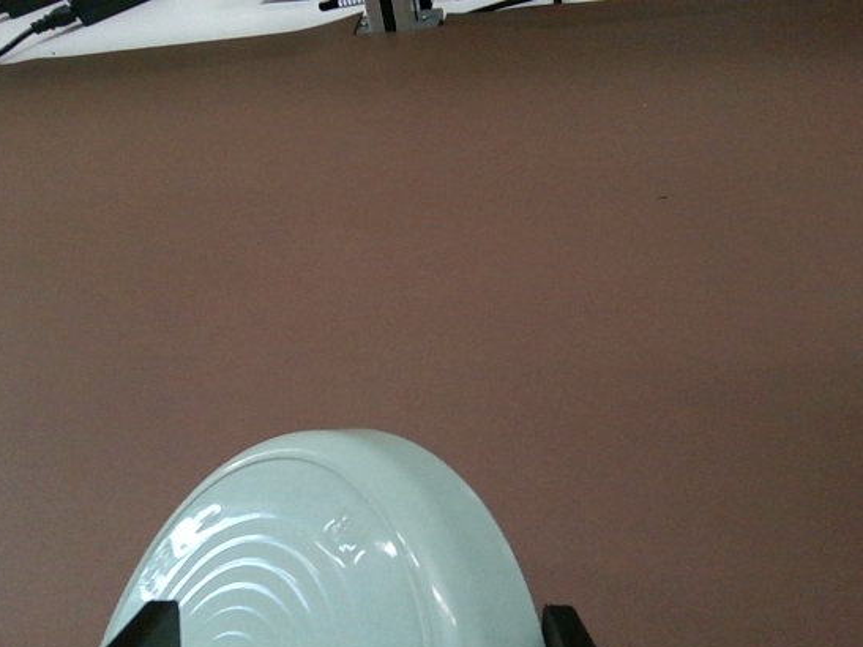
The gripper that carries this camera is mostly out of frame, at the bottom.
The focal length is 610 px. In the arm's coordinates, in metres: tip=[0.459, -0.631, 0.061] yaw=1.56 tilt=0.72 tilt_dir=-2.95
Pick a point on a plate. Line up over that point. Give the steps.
Plate: at (344, 583)
Where the gripper would land: (362, 616)
Error right in the picture ≈ 0.003 m
Error up in the picture ≈ 0.000 m
Picture right, in the arm's axes = (cos(yaw), sin(yaw)) = (cos(1.56), sin(1.56)) = (0.011, 1.000)
Picture up, in the arm's axes = (-sin(yaw), cos(yaw)) = (-1.000, 0.011)
Move = error right · picture right + error up · picture up = 0.003 · (0.011, 1.000) + 0.000 · (-1.000, 0.011) = (0.000, 0.003) m
New position = tip + move = (0.459, -0.631) + (0.000, 0.003) = (0.459, -0.628) m
Distance to move = √(0.000² + 0.003²) = 0.003 m
Lined up already (within 0.02 m)? 0.003 < 0.02, so yes
